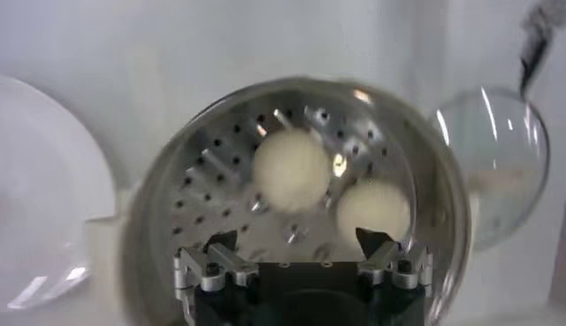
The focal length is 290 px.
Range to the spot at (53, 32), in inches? 13.9 inches
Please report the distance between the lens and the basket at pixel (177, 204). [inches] 11.1 inches
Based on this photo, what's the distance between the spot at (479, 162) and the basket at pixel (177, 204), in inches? 19.6 inches
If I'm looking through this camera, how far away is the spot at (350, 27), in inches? 16.6 inches
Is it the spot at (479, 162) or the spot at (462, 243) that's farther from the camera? The spot at (479, 162)
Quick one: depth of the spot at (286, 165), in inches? 9.7 inches
